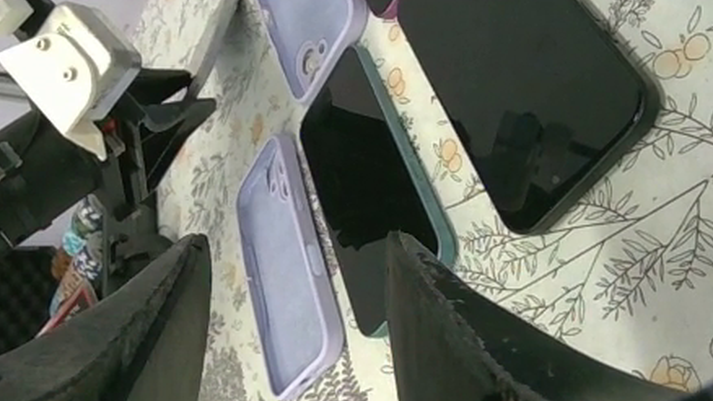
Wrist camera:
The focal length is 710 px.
### if the hand moves 7 cm straight ahead, does it still fall short of the lilac case at column 300, row 325
Reply YES or NO.
YES

### Compute the lateral displacement of the phone at column 549, row 100 from the center of the fingertips. (Unit: centimetres) Roughly is fine. Digits only. Positive means right.
+9

### What's the remaining forward stroke to the phone at column 549, row 100? (Unit: centimetres) Roughly is fine. Digits only.
10

